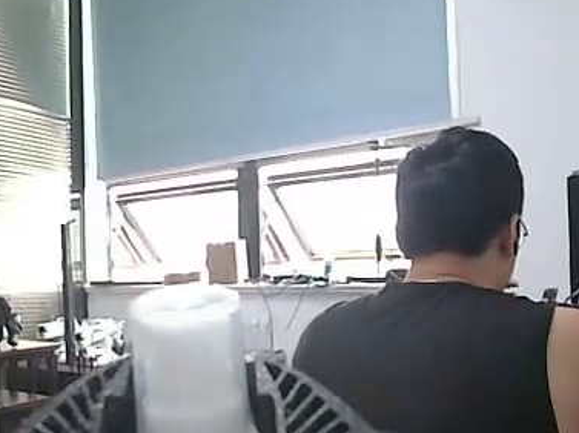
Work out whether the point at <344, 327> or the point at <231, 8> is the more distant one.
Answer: The point at <231, 8>
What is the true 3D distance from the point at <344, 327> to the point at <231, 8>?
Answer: Approximately 2.6 m
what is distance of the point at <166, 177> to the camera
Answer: Approximately 3.5 m
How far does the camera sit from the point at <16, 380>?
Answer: Approximately 2.8 m
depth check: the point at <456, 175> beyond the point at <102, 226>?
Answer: No
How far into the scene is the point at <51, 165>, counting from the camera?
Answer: Approximately 3.7 m
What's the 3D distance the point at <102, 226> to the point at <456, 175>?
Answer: Approximately 3.1 m
